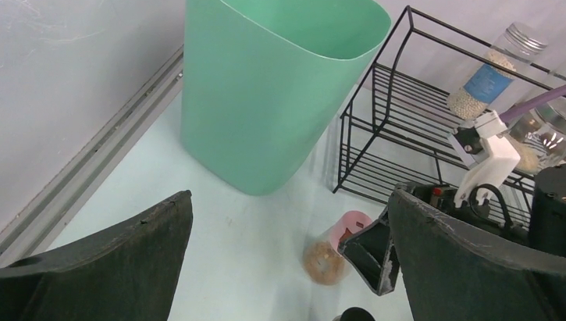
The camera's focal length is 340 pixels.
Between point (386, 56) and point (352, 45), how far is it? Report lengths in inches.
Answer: 11.9 in.
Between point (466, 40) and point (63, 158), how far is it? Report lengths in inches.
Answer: 29.0 in.
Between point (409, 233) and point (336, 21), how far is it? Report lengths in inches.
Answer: 16.4 in.
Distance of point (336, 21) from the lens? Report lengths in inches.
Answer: 18.5 in.
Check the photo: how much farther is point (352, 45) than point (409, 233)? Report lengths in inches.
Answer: 13.4 in.
